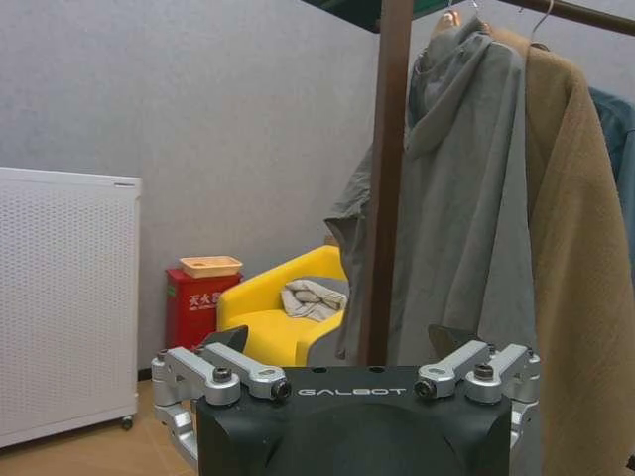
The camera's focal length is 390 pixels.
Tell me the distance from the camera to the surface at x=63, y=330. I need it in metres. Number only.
1.40
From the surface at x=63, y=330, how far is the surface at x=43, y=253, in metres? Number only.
0.29
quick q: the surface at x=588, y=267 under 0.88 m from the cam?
yes
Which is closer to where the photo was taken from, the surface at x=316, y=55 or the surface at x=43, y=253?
surface at x=43, y=253
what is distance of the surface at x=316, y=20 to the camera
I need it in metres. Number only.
2.13
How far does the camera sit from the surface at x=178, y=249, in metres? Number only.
1.88
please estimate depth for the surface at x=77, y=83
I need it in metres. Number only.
1.55
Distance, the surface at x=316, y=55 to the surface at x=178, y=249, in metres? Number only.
1.29
